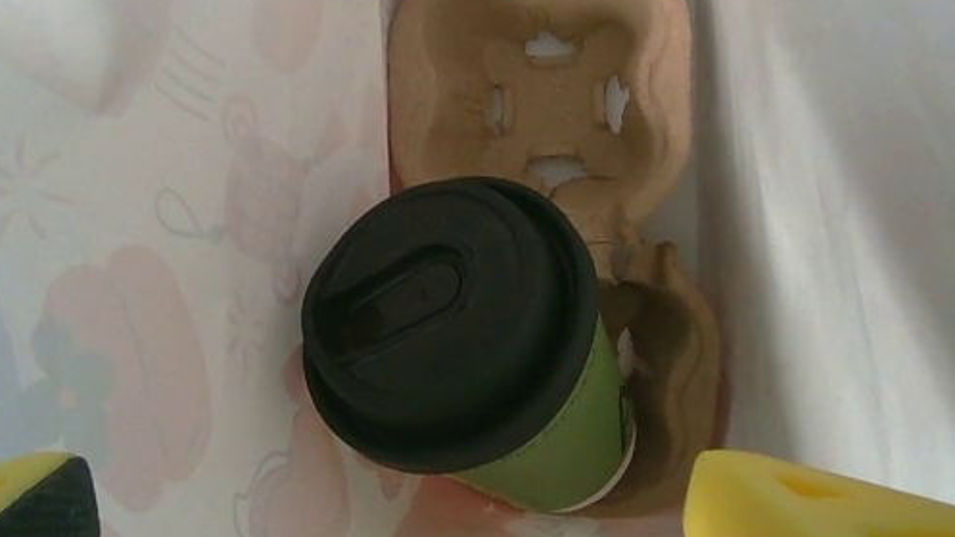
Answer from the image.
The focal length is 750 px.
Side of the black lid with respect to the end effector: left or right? right
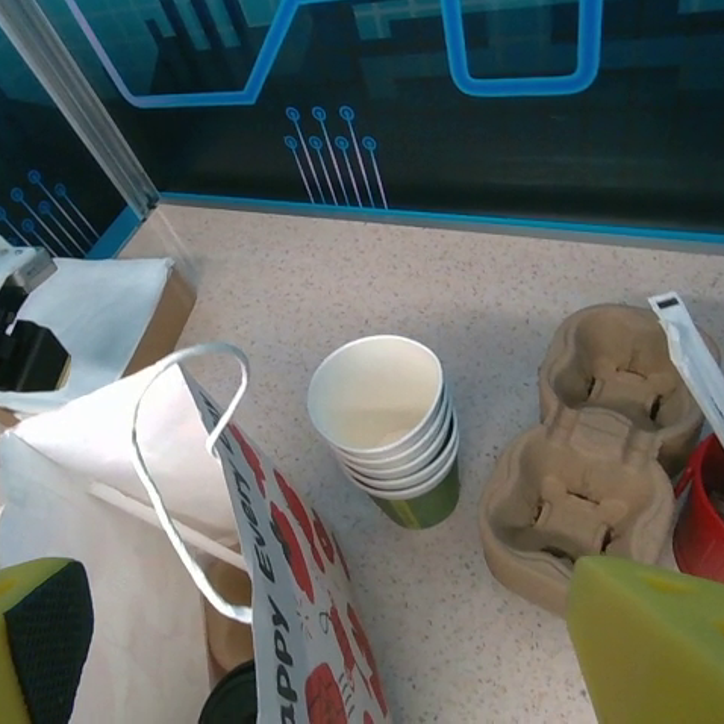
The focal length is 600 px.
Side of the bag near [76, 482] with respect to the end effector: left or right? left
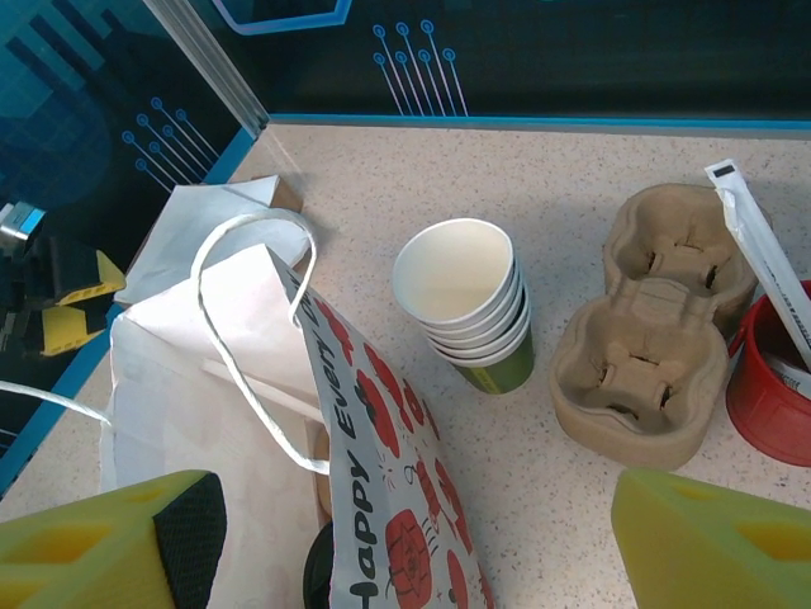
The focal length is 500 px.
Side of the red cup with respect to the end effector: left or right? right
